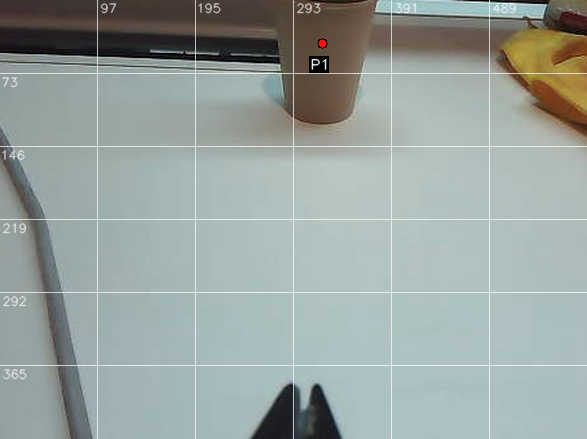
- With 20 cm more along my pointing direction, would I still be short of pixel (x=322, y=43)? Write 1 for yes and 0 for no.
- 1
